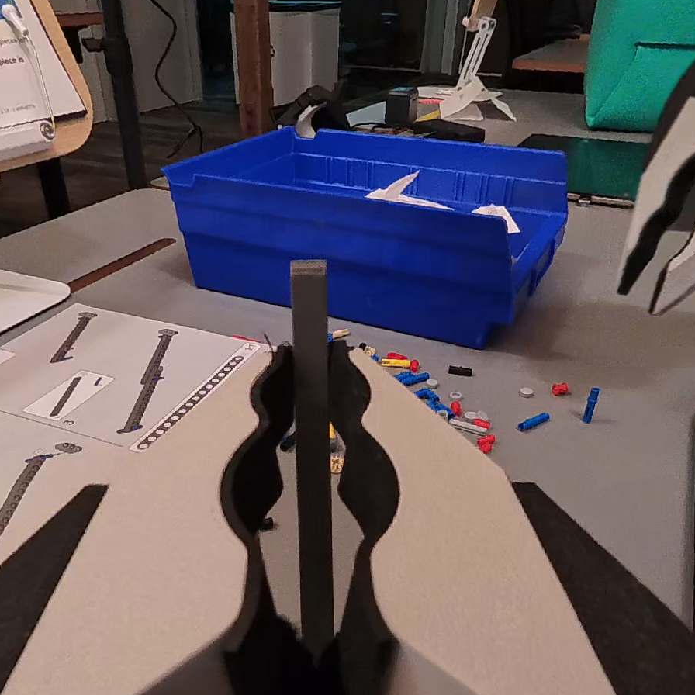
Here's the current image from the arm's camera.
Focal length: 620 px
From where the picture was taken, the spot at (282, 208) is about 487 millimetres away.
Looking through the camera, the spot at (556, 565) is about 80 millimetres away.
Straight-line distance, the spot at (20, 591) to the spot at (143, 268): 571 millimetres.
